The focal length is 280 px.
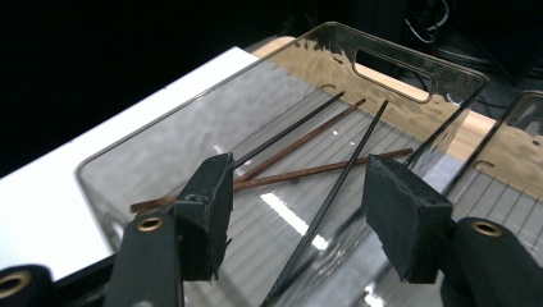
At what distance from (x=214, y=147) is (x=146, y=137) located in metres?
0.068

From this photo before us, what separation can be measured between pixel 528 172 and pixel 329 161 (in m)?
0.153

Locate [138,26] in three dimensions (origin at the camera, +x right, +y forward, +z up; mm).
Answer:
(-218, 456, 210)

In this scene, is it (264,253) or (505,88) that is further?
(505,88)

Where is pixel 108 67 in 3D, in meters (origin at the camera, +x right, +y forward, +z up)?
(-0.252, 0.428, 0.134)

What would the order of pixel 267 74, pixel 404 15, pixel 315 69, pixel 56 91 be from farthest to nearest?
pixel 404 15 > pixel 56 91 > pixel 315 69 > pixel 267 74

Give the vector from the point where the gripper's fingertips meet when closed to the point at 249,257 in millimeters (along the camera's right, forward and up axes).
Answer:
(-26, 97, -72)

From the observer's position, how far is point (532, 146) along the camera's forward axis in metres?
0.207

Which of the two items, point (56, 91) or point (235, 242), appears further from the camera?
point (56, 91)

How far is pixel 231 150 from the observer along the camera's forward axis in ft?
0.926

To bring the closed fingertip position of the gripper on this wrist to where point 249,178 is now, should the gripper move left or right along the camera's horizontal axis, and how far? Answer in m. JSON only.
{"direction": "left", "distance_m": 0.029}

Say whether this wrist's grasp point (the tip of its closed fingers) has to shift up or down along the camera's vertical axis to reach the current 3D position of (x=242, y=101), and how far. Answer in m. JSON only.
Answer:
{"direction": "up", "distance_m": 0.055}

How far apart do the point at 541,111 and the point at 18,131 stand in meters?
0.537

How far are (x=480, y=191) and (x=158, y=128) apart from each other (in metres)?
0.263

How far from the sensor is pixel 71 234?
241 mm

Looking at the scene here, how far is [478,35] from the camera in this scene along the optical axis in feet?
4.222

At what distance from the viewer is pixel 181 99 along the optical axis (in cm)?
34.4

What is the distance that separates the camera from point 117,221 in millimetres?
188

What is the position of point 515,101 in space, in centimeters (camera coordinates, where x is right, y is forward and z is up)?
(16.3, 18.5, 3.5)

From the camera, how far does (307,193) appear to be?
0.240m

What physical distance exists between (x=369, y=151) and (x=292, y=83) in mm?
106

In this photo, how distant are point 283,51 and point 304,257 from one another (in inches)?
7.16

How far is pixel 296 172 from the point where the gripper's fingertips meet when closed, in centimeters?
13.7

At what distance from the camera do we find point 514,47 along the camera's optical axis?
1087mm

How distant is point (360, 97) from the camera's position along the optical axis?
302 mm

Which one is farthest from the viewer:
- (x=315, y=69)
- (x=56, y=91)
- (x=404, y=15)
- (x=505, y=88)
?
(x=505, y=88)
